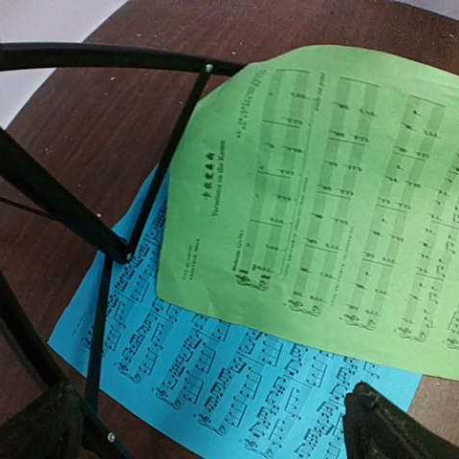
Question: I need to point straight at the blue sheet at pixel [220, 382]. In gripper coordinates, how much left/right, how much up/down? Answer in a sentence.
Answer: To line the gripper up with the blue sheet at pixel [220, 382] in its own frame, it should move 0.6 centimeters to the right and 10.5 centimeters down.

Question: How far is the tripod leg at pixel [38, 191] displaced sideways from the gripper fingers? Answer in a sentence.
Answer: I'd say 9.6 centimeters to the left.

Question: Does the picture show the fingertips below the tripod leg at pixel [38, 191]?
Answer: Yes.

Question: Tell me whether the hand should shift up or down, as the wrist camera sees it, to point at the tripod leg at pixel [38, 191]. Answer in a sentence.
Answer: It has to go up to point at the tripod leg at pixel [38, 191].

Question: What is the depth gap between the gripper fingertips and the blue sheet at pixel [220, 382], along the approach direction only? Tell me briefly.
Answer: Roughly 9.9 centimeters.

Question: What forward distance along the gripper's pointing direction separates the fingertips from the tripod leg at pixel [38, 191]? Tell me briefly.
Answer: 9.2 centimeters in the pointing direction.

